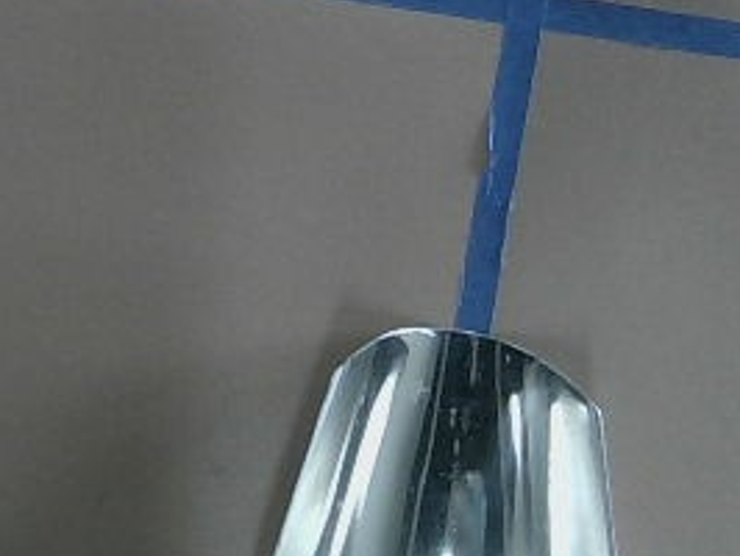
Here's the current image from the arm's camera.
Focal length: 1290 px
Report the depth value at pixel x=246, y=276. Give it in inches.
It's about 14 inches away.
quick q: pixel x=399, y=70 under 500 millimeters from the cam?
yes
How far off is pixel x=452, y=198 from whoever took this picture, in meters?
It's about 0.35 meters away.
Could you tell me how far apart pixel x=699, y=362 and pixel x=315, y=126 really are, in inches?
~5 inches
